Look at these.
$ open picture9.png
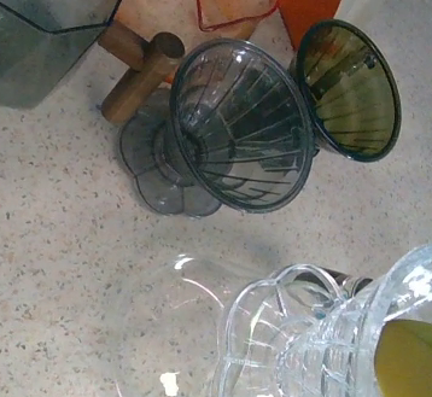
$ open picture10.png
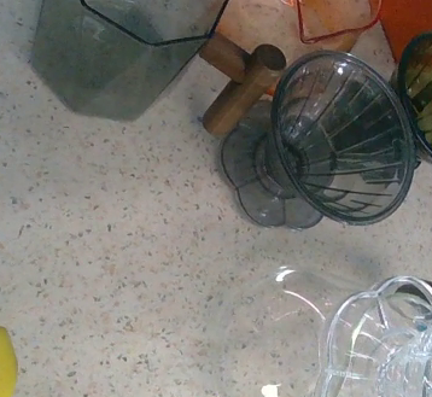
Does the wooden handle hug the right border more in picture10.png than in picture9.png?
yes

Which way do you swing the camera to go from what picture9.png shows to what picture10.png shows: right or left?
left

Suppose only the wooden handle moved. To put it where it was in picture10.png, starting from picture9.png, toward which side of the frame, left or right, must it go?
right

